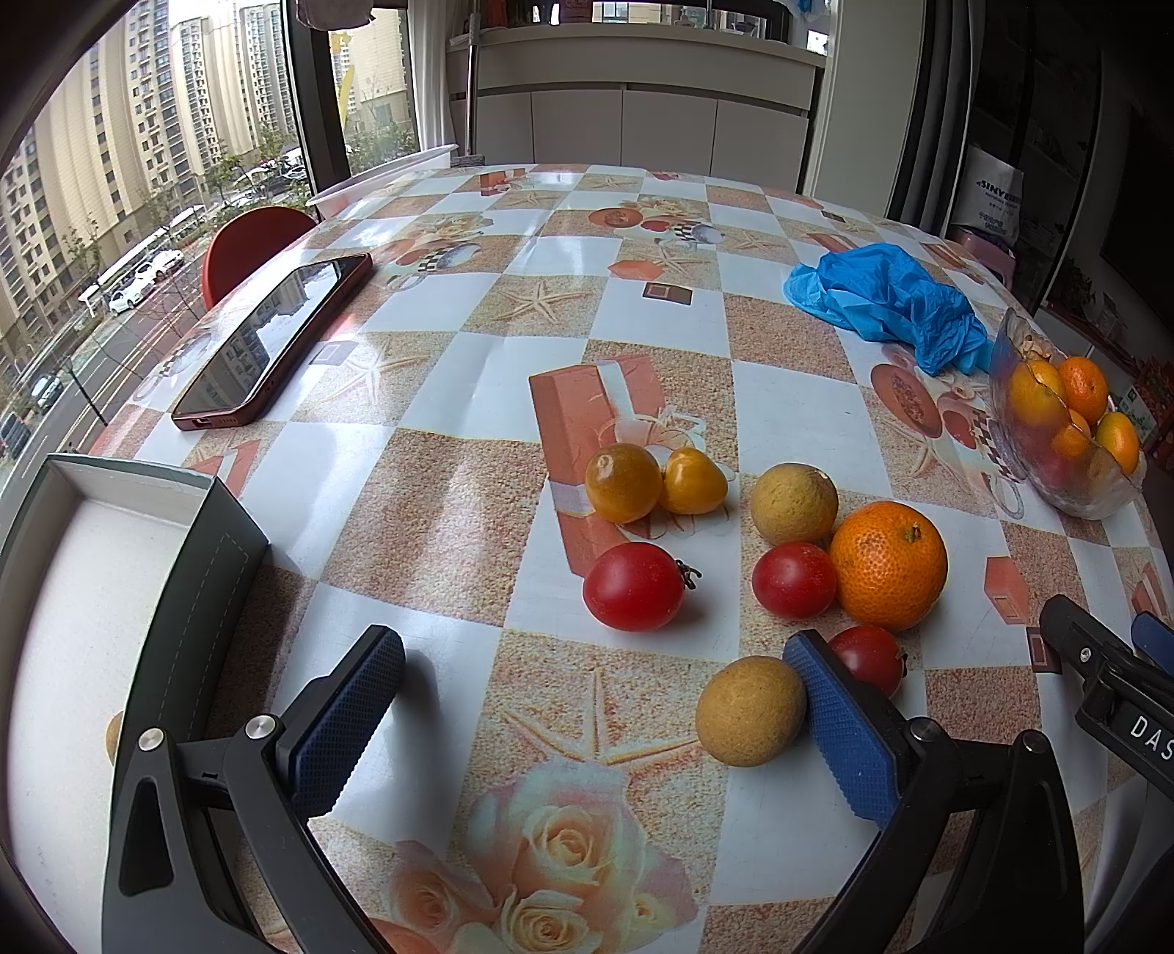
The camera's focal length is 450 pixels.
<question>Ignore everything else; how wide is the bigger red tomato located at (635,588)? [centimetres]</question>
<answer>2.4</answer>
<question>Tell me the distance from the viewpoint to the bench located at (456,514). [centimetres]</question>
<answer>14.1</answer>
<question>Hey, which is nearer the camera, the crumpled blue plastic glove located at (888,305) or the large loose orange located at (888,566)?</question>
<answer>large loose orange</answer>
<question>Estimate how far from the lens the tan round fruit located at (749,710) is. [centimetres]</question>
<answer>8.6</answer>
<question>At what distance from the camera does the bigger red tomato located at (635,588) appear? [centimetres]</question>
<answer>10.5</answer>
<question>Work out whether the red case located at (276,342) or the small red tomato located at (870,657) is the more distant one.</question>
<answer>red case</answer>
